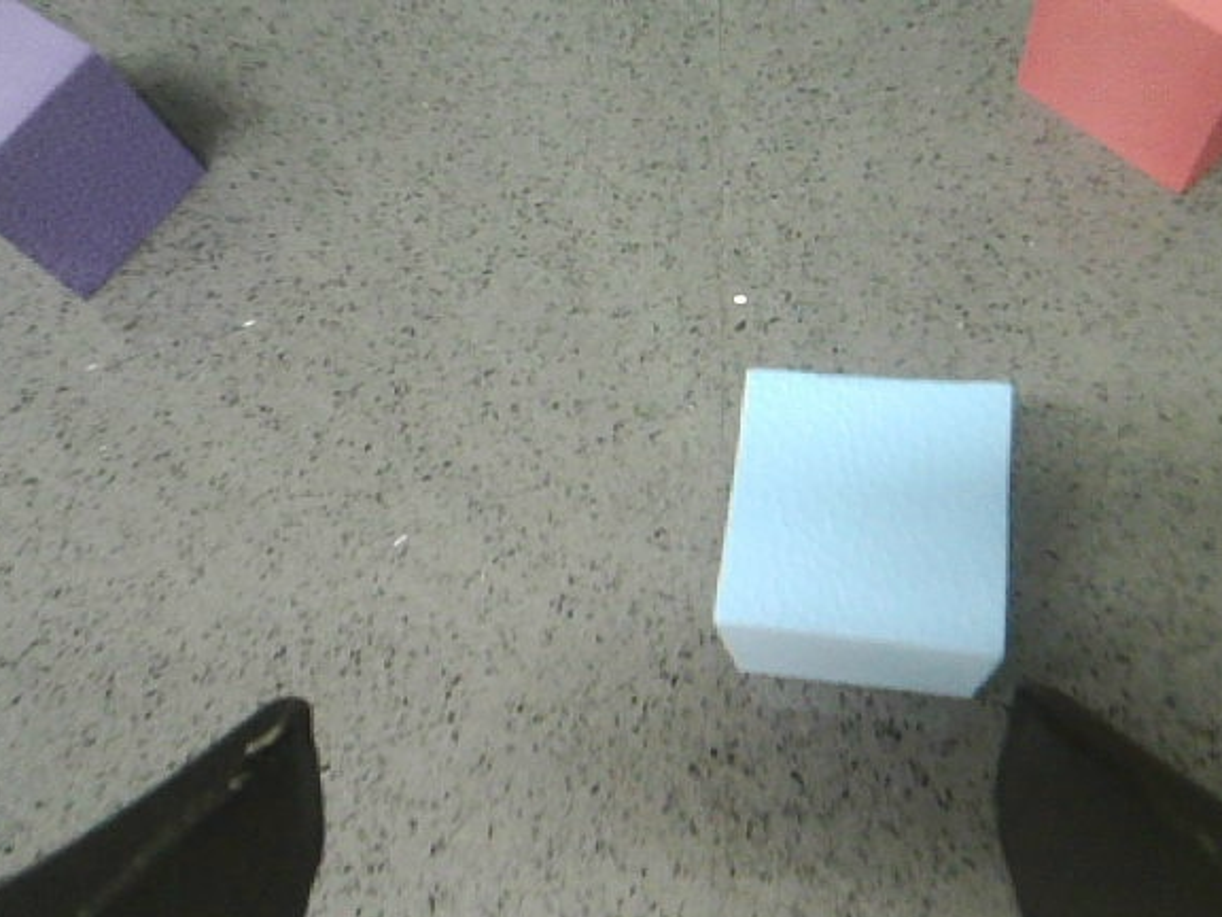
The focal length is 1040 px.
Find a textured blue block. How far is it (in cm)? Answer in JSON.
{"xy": [866, 546], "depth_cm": 22.2}
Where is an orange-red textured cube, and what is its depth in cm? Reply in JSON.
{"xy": [1167, 79], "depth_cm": 27.6}
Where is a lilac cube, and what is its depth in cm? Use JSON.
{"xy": [88, 170], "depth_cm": 32.8}
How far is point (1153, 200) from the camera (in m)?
0.305
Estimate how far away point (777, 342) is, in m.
0.308
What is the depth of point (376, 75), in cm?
36.8
